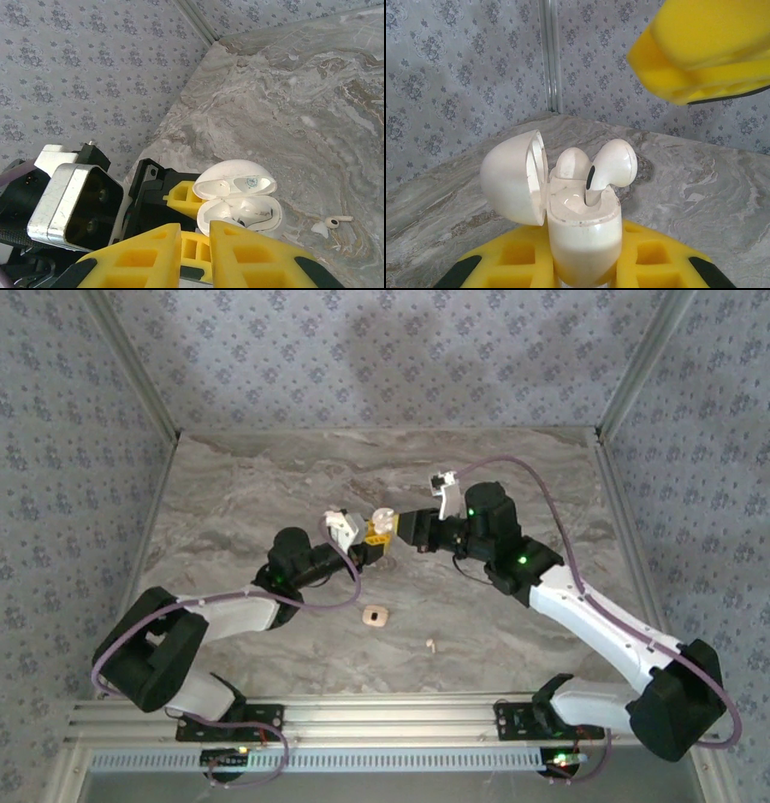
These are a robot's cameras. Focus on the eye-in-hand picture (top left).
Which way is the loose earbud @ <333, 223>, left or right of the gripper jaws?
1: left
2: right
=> 2
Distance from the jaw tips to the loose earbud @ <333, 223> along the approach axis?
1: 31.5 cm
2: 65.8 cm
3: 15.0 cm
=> 3
